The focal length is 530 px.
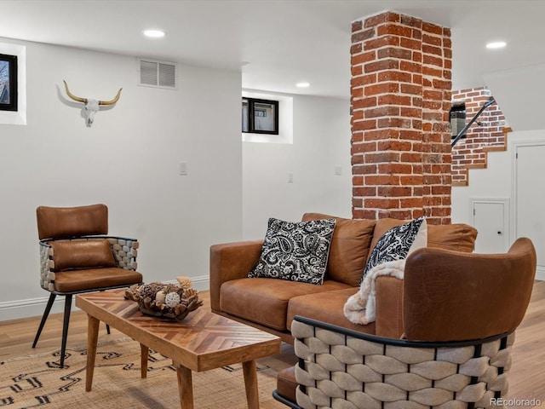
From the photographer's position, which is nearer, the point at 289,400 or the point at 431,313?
the point at 431,313

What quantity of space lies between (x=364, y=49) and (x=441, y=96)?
734 millimetres

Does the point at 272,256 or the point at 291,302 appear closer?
the point at 291,302

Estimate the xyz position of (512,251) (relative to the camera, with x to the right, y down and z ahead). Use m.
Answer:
(0.68, 0.13, 1.49)

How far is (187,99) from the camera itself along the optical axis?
203 inches

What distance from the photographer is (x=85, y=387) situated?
2.75 meters

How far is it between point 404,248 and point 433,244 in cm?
18

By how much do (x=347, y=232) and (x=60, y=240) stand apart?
6.59 feet

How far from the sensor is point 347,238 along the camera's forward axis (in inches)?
129

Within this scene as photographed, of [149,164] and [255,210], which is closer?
[149,164]

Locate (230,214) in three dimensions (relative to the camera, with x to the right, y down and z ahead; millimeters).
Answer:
(-437, 102, 5492)

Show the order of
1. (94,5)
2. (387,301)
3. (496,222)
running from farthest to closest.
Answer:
(496,222)
(94,5)
(387,301)

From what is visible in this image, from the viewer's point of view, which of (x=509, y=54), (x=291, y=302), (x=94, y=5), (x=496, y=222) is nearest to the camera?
(x=291, y=302)

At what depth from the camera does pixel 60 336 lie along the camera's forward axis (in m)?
3.74

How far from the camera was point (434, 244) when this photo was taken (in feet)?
8.79

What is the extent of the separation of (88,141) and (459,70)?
12.3 ft

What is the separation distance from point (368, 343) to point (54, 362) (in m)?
2.41

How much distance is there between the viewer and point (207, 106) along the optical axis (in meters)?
5.28

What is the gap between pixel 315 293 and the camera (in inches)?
118

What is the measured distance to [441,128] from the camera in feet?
13.1

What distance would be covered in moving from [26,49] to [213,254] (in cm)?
239

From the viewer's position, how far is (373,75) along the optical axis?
371cm

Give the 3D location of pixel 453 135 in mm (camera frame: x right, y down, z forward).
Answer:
(2463, -945, 7211)
